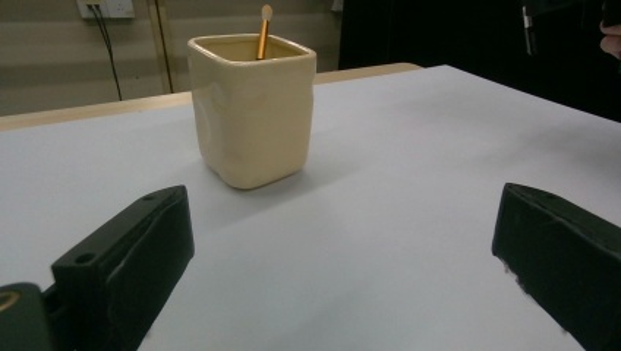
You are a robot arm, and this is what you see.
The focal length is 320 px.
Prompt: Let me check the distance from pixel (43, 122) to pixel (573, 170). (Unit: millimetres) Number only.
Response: 624

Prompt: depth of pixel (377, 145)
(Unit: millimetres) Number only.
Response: 364

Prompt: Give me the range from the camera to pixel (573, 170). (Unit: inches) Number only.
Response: 13.9

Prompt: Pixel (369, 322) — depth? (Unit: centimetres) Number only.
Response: 18.6

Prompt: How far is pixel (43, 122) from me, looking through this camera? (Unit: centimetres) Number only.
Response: 38.4

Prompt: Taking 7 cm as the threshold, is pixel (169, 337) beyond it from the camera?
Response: Yes.

